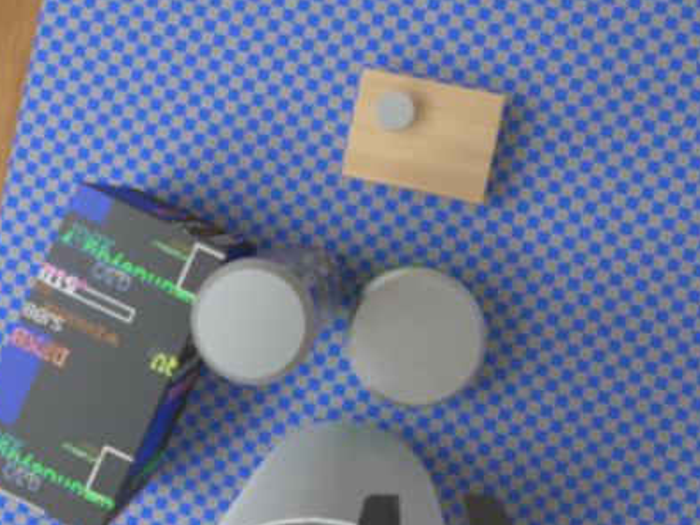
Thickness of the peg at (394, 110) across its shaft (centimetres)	2.3
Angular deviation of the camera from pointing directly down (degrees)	7
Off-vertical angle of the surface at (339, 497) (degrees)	2
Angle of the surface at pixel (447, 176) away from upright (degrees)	90
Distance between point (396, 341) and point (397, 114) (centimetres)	13.6
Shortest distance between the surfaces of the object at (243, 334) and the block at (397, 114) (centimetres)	4.9
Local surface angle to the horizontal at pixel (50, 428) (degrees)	0
